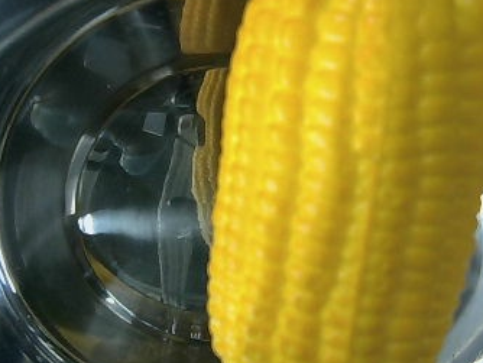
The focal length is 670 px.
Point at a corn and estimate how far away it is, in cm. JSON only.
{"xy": [369, 62], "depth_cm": 11.3}
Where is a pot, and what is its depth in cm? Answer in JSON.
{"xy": [10, 252], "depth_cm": 27.0}
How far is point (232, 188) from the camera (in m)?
0.127
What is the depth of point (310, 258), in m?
0.120
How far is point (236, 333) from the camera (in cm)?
12.9
